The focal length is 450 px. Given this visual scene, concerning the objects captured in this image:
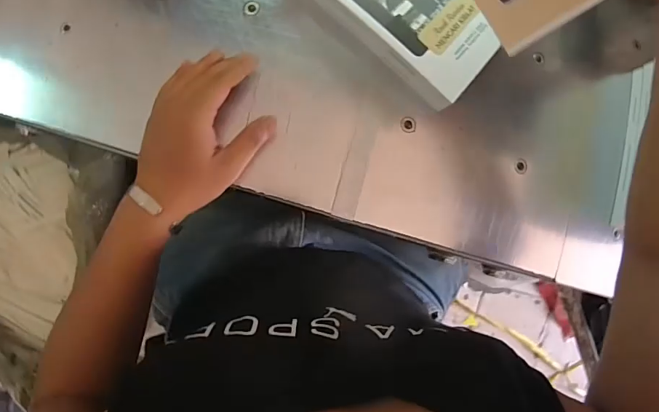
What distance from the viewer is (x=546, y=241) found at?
0.637m

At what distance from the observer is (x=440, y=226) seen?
479 millimetres

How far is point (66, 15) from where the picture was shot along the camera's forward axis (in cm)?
54.6

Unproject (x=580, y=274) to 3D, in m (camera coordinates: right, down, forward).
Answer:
(0.310, 0.087, 0.491)

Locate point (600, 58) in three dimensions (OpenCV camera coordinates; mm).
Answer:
(437, -231, 599)

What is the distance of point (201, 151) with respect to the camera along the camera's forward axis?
14.59 inches

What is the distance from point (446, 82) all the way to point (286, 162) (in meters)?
0.174

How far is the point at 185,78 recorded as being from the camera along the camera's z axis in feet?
1.273

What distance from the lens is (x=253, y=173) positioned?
434 millimetres

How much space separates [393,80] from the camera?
0.445 m

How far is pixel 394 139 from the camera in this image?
44.8cm

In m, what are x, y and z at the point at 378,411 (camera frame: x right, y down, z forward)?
(0.025, 0.102, 0.207)

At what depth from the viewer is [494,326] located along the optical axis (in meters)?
1.256
